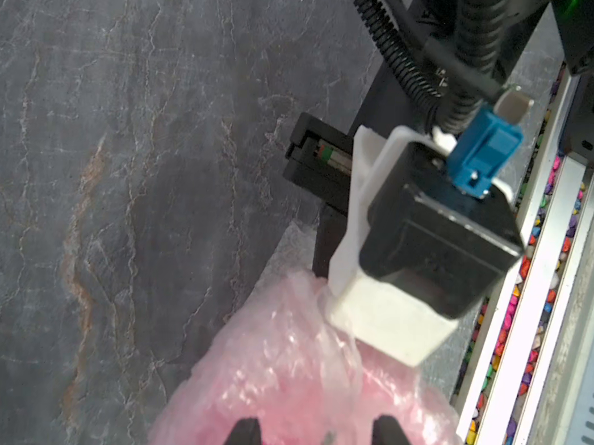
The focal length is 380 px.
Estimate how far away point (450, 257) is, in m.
0.09
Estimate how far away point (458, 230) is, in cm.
8.5
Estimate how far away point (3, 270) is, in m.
0.24
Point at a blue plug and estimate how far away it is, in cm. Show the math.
Pixel: (487, 152)
Edges: (458, 137), (502, 167)
Span in the image = √((502 - 458)² + (167 - 137)²) = 53 px
Actual span ≈ 1.2 cm
Distance = focal length × actual span / span in the image = 380 × 1.2 / 53 = 8.6 cm
